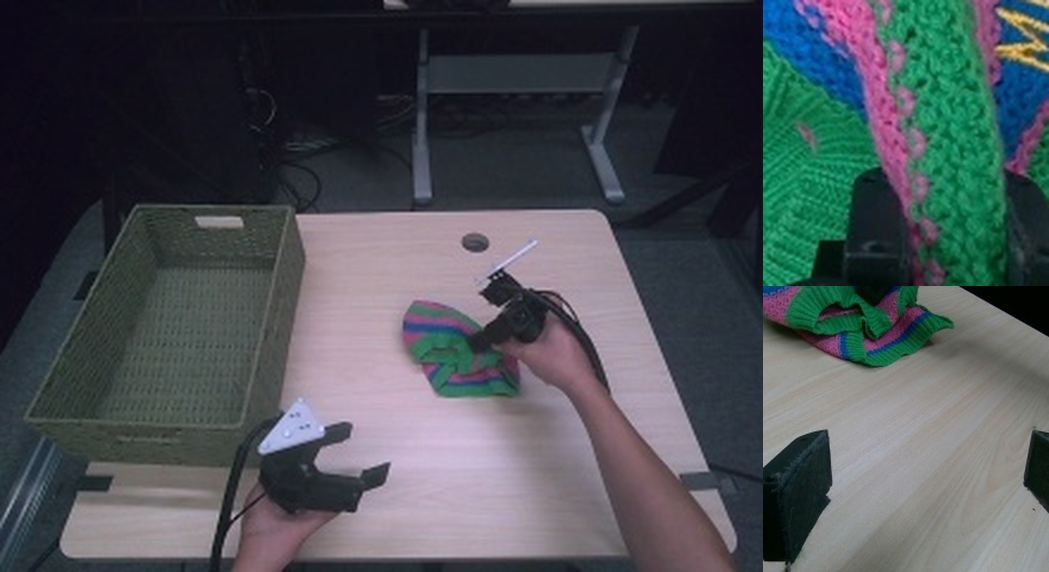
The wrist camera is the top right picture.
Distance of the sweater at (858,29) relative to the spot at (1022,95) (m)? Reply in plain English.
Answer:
0.032 metres or so.
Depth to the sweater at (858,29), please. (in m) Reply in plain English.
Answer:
About 0.086 metres from the camera.
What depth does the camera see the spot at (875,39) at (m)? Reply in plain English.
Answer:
The spot at (875,39) sits about 0.084 metres away.
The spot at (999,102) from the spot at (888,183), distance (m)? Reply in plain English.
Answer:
About 0.025 metres apart.
